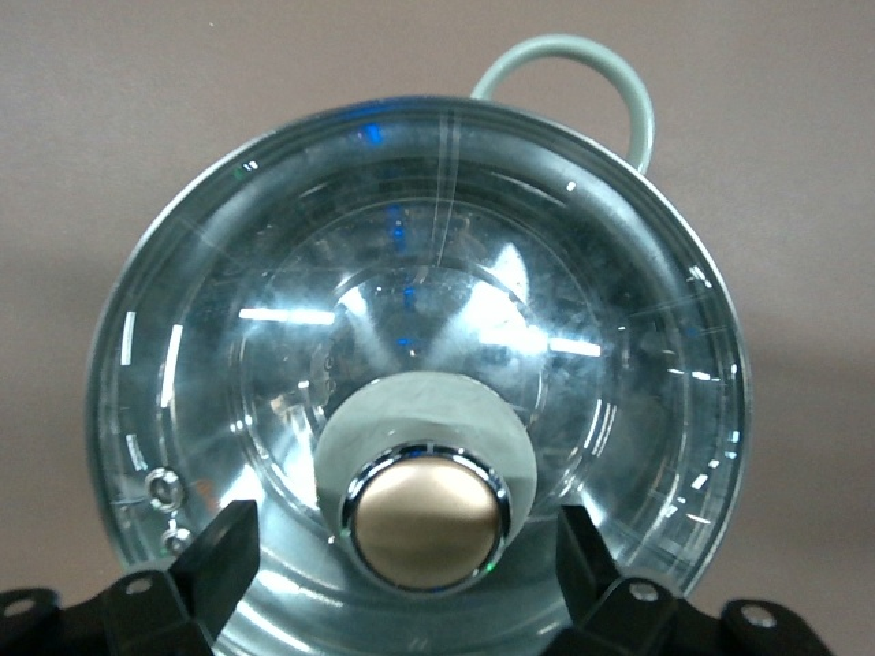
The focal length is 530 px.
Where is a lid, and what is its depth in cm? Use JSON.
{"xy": [380, 239], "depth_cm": 21.3}
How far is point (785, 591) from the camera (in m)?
0.36
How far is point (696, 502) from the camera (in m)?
0.20
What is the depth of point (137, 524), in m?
0.19
